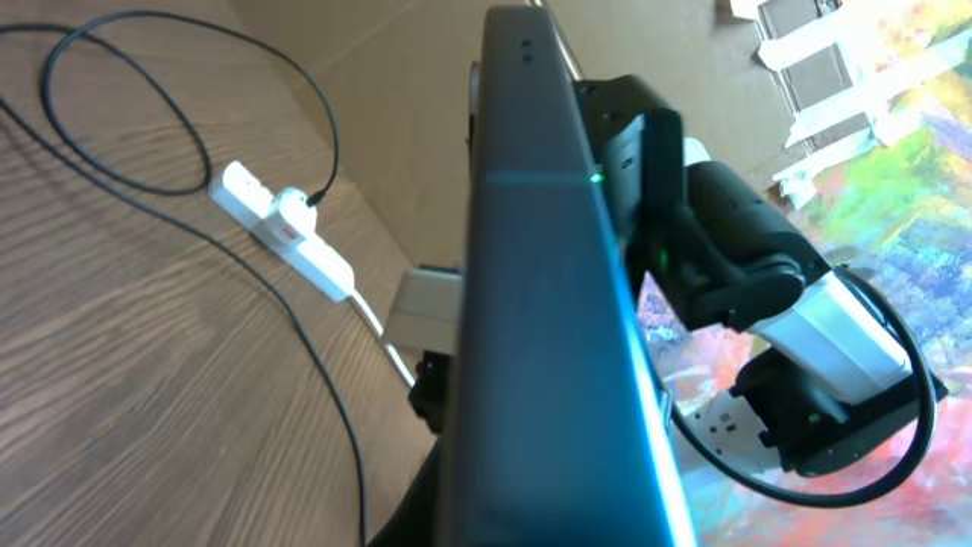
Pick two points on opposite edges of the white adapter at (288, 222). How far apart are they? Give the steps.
Actual size ≈ 20.2 cm
Opposite edges: (225, 169), (353, 278)
Size in the image = √((353 − 225)² + (278 − 169)²) = 168 px
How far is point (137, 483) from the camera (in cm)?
30.6
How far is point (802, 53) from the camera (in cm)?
85.1
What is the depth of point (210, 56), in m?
0.671
